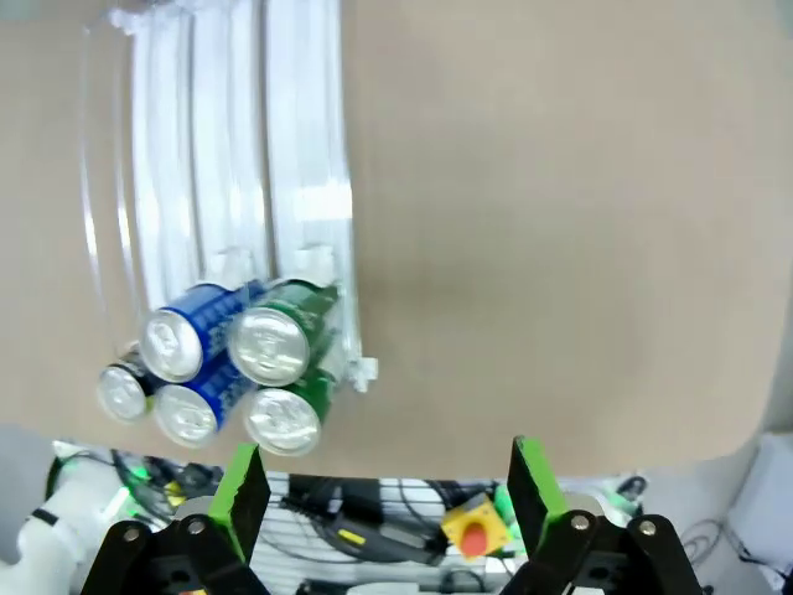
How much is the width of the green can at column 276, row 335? 0.049 meters
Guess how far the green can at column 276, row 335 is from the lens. 0.269 meters
